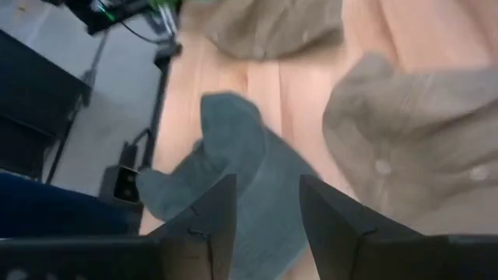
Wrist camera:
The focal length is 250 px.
**For the log: distance between the green hat at x=234, y=166 and point x=372, y=220? No need to be exact.**
19 centimeters

**Give me the depth of the green hat at x=234, y=166. No need to be exact.**
25 centimeters

**closest to cam between point x=372, y=220 and point x=174, y=72?**
point x=372, y=220

